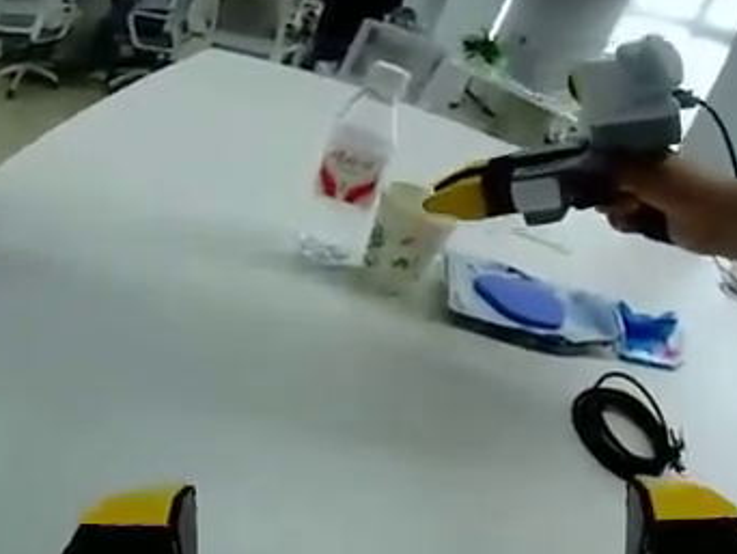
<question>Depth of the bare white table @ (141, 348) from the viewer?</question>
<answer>Roughly 26.0 cm.</answer>
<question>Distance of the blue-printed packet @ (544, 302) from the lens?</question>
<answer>It's 46.0 cm away.</answer>
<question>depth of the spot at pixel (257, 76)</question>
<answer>86.8 cm or so.</answer>
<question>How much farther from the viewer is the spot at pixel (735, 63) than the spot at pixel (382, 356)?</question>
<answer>The spot at pixel (735, 63) is farther by 182.7 cm.</answer>
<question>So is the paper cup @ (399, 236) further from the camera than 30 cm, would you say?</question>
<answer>Yes.</answer>
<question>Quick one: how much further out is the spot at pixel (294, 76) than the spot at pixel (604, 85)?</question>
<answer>72.3 cm, approximately.</answer>
